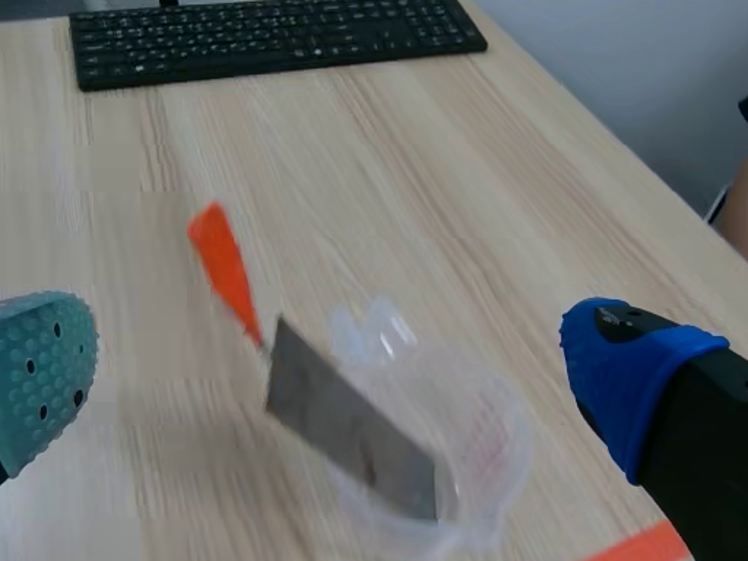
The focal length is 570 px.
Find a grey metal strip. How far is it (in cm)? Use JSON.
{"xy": [348, 422], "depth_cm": 25.8}
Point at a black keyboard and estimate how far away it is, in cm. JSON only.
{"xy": [273, 32], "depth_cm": 58.8}
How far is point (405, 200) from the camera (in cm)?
47.1
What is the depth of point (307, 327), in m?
0.383
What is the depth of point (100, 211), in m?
0.431
